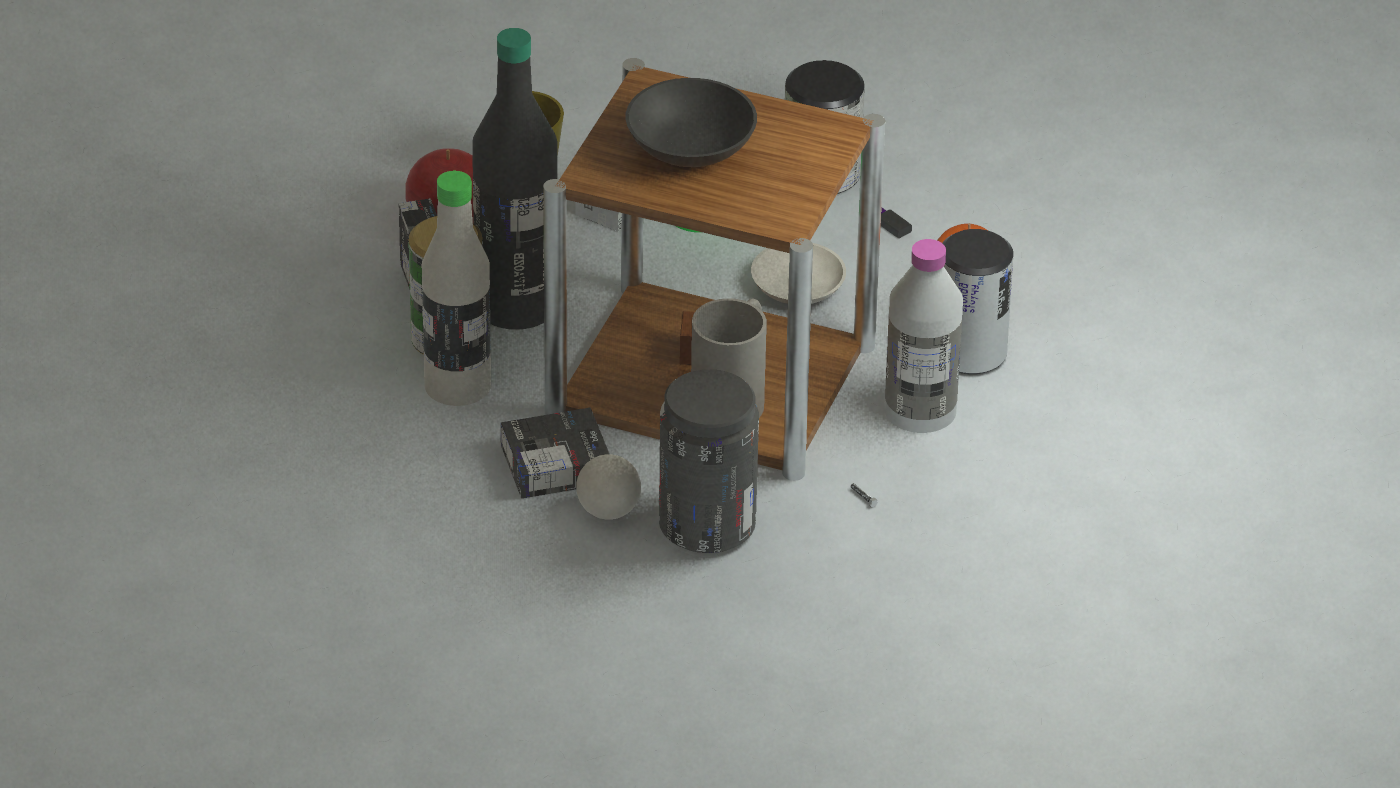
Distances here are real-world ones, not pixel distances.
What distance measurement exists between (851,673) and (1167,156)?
795mm

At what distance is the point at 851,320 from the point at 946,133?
0.990ft

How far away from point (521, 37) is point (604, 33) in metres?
0.523

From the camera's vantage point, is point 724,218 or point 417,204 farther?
point 417,204

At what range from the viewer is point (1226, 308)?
5018 mm

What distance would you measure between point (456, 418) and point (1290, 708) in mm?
805

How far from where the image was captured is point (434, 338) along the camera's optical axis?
191.08 inches

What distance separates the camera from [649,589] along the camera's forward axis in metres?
4.709

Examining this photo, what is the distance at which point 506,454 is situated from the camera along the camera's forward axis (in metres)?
4.832

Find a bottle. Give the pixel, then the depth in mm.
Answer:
(456, 301), 4818 mm

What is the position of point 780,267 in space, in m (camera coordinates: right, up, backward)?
(0.074, 0.117, -5.046)

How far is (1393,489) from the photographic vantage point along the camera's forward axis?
4825 mm

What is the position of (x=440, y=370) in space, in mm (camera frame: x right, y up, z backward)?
(-232, 21, -4873)

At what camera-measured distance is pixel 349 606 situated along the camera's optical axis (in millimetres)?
4687

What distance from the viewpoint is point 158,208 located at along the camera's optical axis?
511.0cm

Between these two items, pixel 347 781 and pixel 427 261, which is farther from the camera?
pixel 427 261

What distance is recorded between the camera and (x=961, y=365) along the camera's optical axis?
16.173 feet
